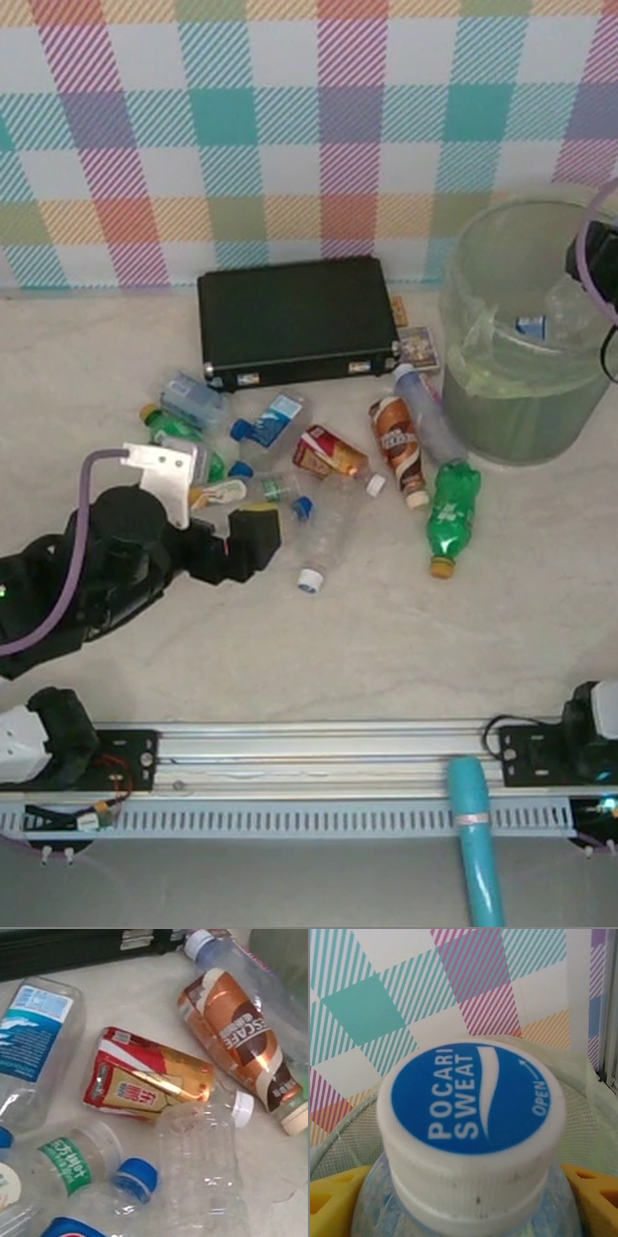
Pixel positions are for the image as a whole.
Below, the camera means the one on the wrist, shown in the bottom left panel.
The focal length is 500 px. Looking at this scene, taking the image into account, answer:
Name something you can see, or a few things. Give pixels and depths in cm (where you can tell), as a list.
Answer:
- brown-labelled bottle (245,1043): 42.3 cm
- red-labelled bottle (143,1078): 37.4 cm
- clear bottle (206,1215)

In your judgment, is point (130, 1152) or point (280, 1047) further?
point (280, 1047)

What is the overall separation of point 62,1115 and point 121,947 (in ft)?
0.606

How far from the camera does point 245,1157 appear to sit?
0.414 metres

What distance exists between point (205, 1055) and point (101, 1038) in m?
0.124

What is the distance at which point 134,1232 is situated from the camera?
0.323 m

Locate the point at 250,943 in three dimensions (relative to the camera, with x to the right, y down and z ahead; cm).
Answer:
(10.9, -15.8, 55.8)

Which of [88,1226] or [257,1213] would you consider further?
[257,1213]

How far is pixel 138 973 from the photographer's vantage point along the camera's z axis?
0.519m

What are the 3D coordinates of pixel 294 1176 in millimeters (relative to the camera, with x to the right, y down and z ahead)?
(119, 80, 412)

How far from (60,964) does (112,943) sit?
52 mm

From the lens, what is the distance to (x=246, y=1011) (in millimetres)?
430

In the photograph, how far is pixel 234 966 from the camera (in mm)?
476

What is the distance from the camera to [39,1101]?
36.7 cm

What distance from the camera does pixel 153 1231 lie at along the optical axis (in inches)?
14.37

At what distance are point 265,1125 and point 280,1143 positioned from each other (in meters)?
0.021

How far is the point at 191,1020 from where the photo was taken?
0.454 metres

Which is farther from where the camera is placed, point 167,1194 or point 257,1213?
point 257,1213
